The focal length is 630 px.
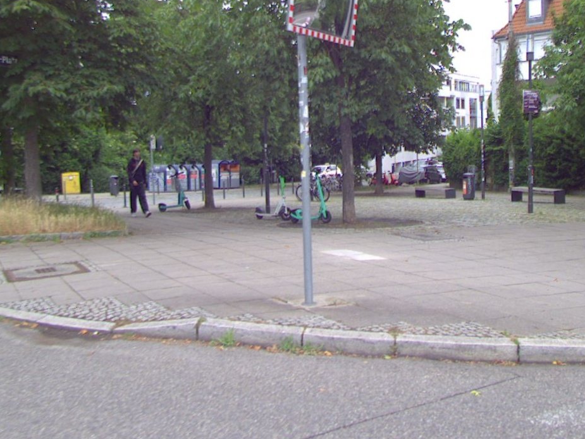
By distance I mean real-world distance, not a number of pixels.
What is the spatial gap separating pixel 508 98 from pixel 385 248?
78.0ft

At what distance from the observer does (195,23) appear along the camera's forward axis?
1294 centimetres

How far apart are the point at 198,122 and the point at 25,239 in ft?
35.9

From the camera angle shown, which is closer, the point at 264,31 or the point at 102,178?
the point at 264,31

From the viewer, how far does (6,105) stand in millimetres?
11170

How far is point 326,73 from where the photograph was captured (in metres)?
11.7

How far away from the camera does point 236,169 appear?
44.0 meters

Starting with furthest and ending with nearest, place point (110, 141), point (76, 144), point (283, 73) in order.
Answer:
point (110, 141), point (76, 144), point (283, 73)

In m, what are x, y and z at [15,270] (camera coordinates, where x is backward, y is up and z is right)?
(-7.80, -0.58, -3.36)

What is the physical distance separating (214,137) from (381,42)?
1178cm

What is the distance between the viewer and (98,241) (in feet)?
33.8

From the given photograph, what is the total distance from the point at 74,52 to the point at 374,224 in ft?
20.6

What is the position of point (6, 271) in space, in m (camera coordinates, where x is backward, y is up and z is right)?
(-7.79, -0.59, -3.47)

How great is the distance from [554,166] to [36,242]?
984 inches

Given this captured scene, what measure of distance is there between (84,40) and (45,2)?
161 centimetres

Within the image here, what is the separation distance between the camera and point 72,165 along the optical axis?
39009mm

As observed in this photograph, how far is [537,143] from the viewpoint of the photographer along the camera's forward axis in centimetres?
2874

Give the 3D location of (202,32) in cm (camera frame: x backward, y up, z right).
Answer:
(-1209, 352, -176)

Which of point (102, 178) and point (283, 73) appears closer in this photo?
point (283, 73)

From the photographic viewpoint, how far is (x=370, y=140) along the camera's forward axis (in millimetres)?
31529

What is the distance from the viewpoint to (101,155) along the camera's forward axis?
4084cm

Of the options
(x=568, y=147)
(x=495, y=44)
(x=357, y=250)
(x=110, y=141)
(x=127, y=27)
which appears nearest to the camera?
(x=357, y=250)

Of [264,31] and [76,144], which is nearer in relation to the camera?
[264,31]
